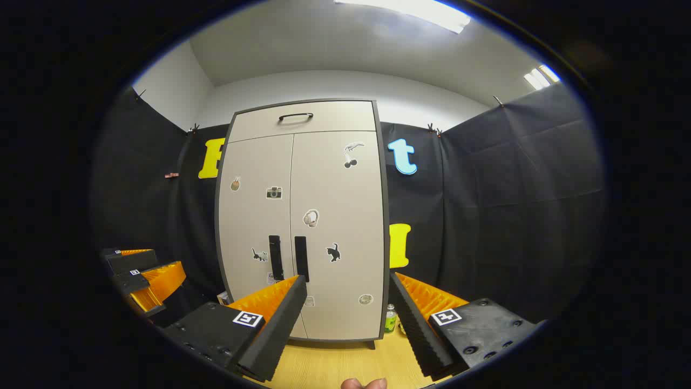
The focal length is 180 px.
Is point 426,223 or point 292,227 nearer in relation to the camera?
point 292,227

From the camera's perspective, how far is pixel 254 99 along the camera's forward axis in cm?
133.3

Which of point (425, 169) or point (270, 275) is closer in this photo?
point (270, 275)

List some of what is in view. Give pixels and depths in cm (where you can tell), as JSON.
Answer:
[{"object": "small green bottle", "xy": [390, 319]}, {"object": "beige shoe cabinet", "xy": [307, 227], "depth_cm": 47.9}, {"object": "dark handle", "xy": [295, 116], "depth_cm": 53.3}]

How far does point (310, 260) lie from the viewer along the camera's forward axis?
1.531 feet

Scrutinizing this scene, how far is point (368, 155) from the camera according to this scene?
1.663ft

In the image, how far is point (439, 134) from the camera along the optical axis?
1173mm

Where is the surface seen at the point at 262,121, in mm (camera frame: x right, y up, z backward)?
(-313, 321, -532)

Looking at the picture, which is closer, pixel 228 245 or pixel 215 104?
pixel 228 245

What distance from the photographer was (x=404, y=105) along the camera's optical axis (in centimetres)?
130.7

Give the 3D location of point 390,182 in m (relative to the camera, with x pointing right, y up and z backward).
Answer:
(0.278, 0.117, -1.079)

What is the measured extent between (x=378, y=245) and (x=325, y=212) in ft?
0.604

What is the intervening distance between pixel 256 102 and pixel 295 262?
68.76 inches

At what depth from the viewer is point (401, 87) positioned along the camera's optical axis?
4.618 ft

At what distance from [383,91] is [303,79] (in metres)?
0.896

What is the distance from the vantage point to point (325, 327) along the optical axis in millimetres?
432

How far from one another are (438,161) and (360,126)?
0.893 metres

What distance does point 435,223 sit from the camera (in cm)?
108.3
